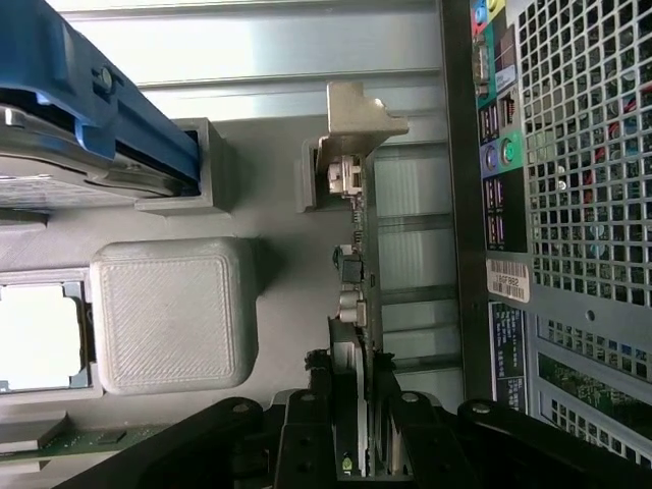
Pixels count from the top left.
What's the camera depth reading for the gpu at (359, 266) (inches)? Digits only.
5.7
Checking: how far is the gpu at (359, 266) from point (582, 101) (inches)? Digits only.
3.7
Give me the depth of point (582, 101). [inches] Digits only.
5.2
